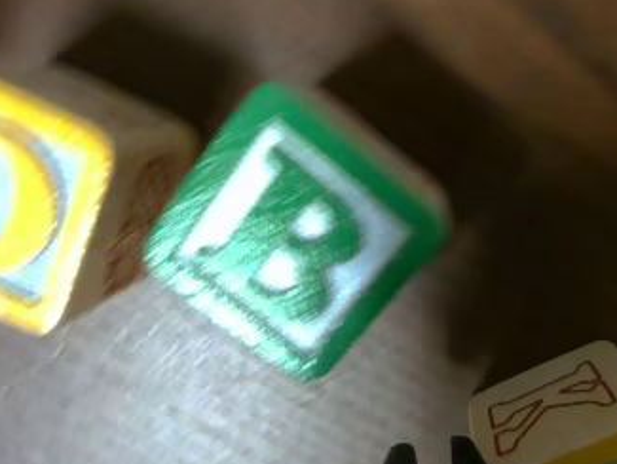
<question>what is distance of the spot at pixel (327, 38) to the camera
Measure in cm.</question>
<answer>Estimated at 10.6 centimetres.</answer>
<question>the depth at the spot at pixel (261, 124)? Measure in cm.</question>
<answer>7.9 centimetres or so.</answer>
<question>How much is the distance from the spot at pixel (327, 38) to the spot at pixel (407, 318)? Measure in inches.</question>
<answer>Roughly 2.0 inches in a straight line.</answer>
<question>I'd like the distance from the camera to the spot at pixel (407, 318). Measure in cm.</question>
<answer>The camera is 11.2 centimetres from the spot at pixel (407, 318).</answer>
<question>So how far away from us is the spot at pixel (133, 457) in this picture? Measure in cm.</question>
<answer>Approximately 12.8 centimetres.</answer>
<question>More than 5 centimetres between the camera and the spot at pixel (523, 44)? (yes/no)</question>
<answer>yes</answer>
